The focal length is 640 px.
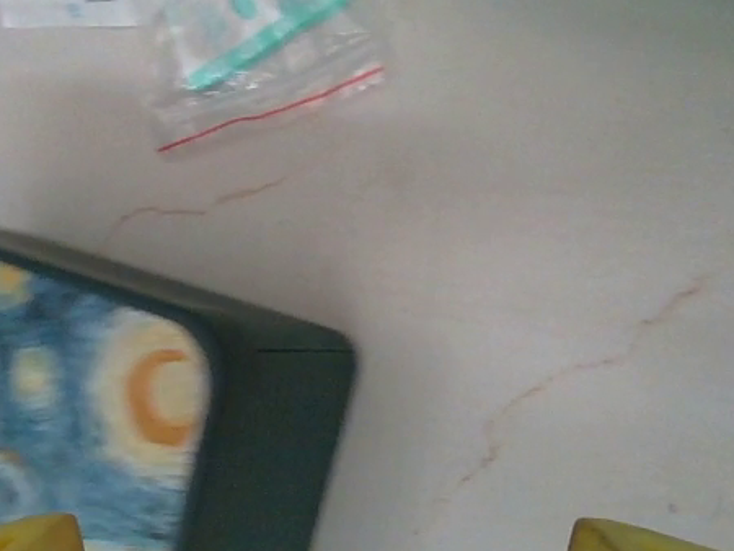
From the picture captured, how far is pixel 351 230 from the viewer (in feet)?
0.649

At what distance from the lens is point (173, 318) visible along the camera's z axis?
127mm

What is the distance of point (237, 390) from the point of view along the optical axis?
128 mm

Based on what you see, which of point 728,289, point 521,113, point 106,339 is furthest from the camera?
point 521,113

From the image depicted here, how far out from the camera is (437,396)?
18.0 cm

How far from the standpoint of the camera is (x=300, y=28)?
20.7 cm

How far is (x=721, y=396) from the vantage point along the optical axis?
0.501 ft

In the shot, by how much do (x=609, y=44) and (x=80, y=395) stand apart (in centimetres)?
15.6

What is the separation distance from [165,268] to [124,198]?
0.117 ft

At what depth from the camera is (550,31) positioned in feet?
0.590

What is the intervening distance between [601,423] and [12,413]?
0.144m

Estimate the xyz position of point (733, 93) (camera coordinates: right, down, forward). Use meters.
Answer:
(0.086, -0.042, 0.160)

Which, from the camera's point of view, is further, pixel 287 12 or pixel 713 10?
pixel 287 12

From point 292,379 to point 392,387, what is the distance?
4.2 cm

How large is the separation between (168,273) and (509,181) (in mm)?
122

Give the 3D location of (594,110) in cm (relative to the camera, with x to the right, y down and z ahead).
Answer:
(5.8, -4.2, 17.3)

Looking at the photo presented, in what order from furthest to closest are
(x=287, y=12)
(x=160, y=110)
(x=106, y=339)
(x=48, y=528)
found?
1. (x=160, y=110)
2. (x=287, y=12)
3. (x=106, y=339)
4. (x=48, y=528)

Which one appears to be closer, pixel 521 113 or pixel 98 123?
pixel 521 113

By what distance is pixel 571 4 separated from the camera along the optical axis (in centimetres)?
17.8

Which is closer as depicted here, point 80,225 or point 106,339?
point 106,339

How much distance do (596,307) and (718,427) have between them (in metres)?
0.039

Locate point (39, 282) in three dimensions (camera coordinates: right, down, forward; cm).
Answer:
(-7.6, 0.2, 14.3)

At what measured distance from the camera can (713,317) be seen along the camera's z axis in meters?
0.156
